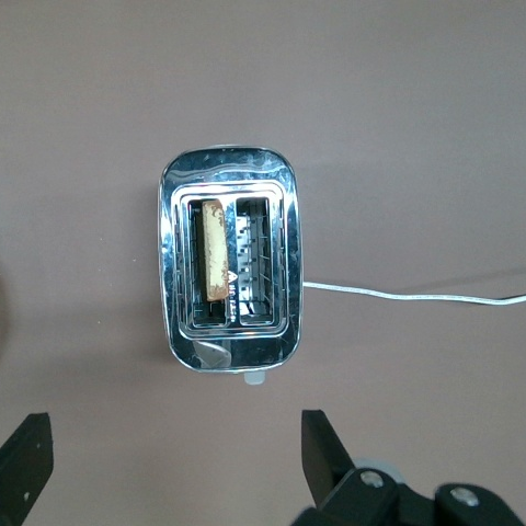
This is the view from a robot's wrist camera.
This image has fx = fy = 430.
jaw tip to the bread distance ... 11.5 inches
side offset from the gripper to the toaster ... Right by 1.6 inches
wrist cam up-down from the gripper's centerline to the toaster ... Up by 1.0 inches
